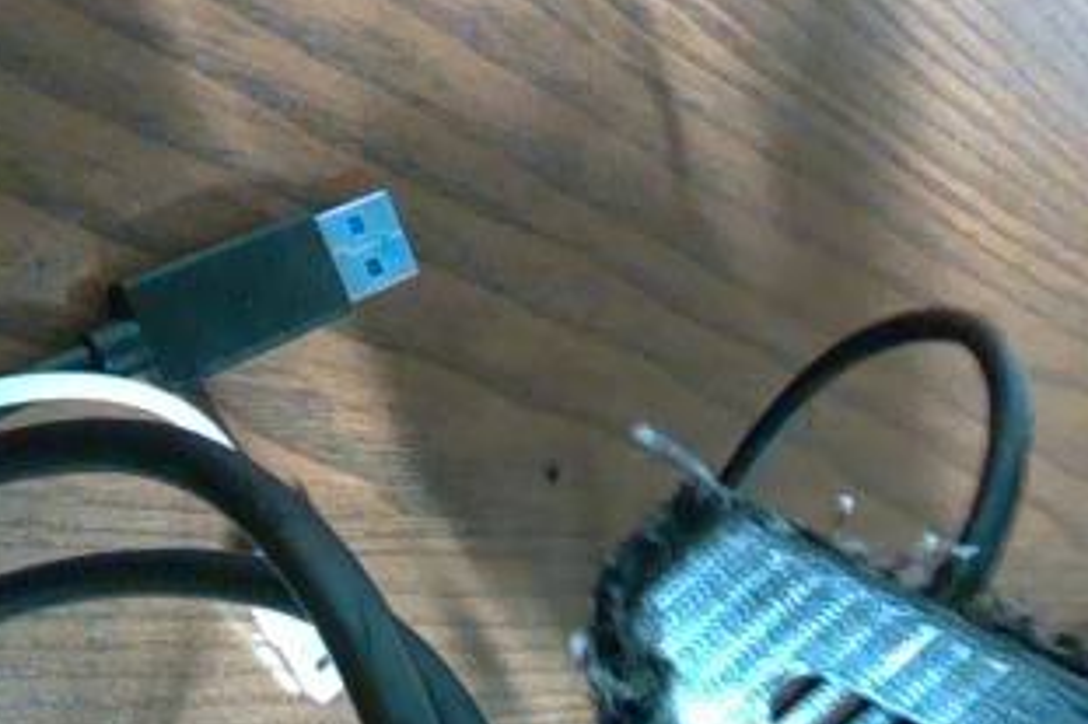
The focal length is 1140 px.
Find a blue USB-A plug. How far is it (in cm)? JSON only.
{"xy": [271, 271], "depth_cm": 14.8}
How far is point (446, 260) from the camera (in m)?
0.173
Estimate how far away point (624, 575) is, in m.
0.102
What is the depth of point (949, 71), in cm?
26.3
